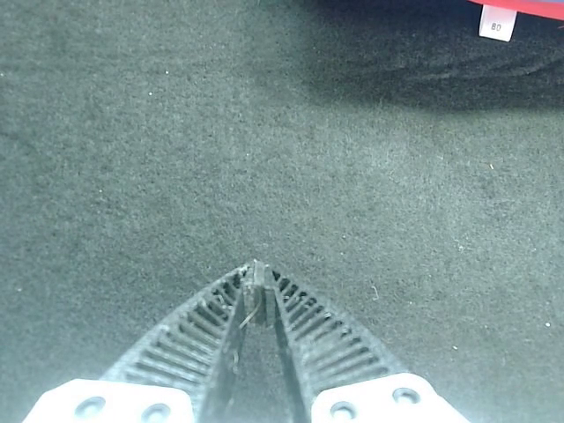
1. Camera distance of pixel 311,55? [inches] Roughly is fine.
7
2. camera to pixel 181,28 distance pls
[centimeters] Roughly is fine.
18
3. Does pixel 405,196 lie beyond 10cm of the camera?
yep
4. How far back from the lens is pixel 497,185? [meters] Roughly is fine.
0.16
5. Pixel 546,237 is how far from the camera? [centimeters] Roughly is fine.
16
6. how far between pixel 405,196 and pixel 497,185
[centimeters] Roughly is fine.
4
